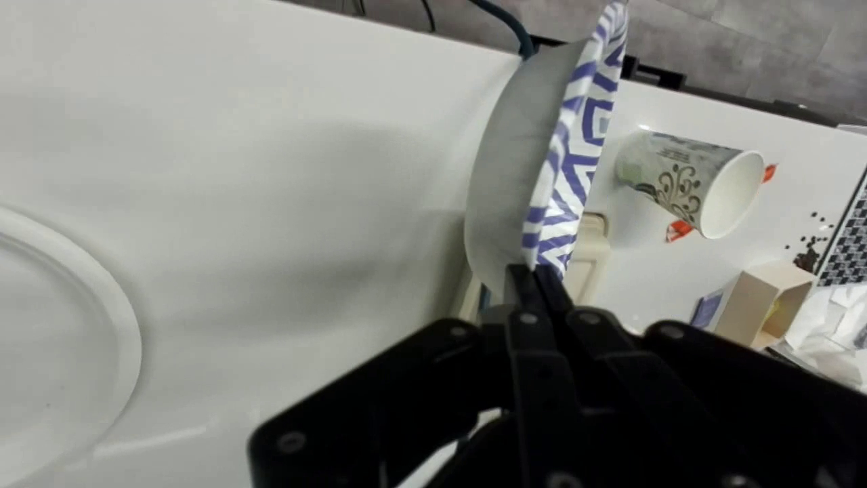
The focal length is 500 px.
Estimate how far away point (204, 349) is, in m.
0.373
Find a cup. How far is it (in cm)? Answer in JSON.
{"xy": [700, 177], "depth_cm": 43.8}
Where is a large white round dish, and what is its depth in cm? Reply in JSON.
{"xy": [70, 337], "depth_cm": 31.5}
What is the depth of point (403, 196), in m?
0.404
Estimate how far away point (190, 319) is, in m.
0.357
